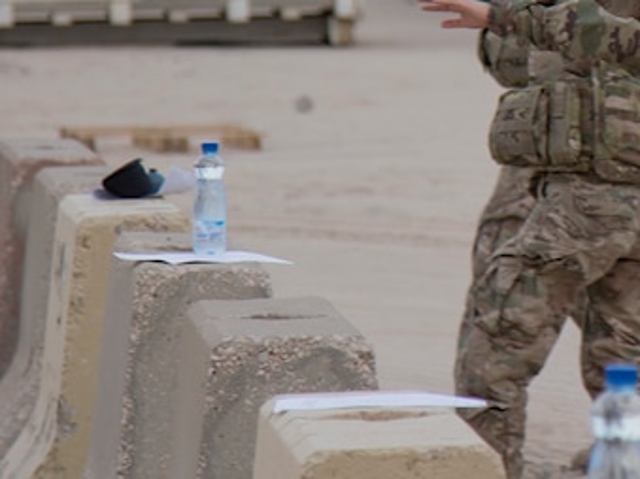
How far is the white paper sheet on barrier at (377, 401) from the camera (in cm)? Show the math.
Endpoints: (266, 405), (484, 400)
True span ≈ 33.4 cm
Apparent span = √((484 − 266)² + (405 − 400)²) = 218 px
Focal length ≈ 4610 px
Depth = focal length × true span / apparent span = 4610 × 33.4 / 218 = 706.3 cm
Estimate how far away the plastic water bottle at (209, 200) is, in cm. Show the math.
Endpoints: (209, 140), (209, 259)
True span ≈ 26.6 cm
Apparent span = 259 − 140 = 119 px
Depth = focal length × true span / apparent span = 4610 × 26.6 / 119 = 1030.5 cm
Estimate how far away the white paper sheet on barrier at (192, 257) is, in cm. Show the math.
Endpoints: (118, 258), (273, 256)
True span ≈ 33.4 cm
Apparent span = √((273 − 118)² + (258 − 256)²) = 155 px
Depth = focal length × true span / apparent span = 4610 × 33.4 / 155 = 993.4 cm
